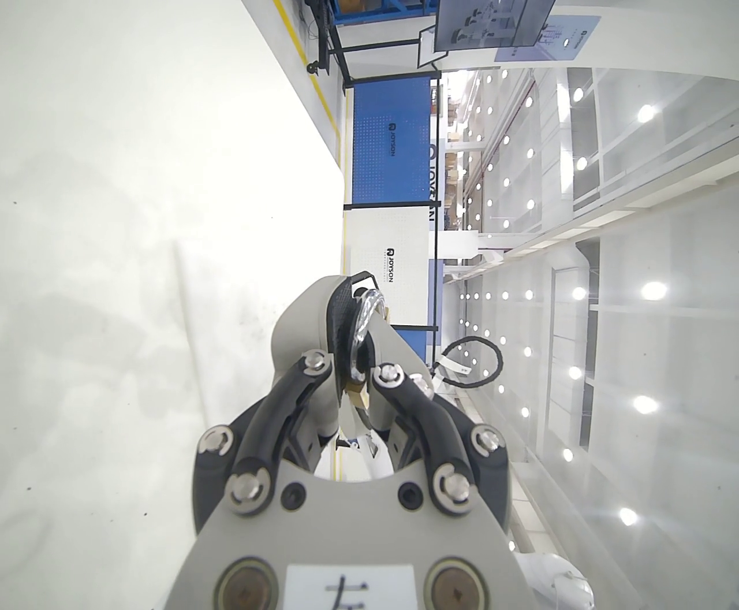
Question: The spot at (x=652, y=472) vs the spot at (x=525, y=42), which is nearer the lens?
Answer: The spot at (x=525, y=42)

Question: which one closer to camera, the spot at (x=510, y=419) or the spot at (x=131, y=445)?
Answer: The spot at (x=131, y=445)

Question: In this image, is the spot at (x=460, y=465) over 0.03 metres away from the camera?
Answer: Yep

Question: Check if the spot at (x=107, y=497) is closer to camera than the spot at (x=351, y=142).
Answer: Yep

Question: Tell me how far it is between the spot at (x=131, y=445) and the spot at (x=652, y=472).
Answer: About 5.2 metres

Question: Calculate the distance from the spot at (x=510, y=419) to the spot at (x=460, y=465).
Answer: About 7.2 metres

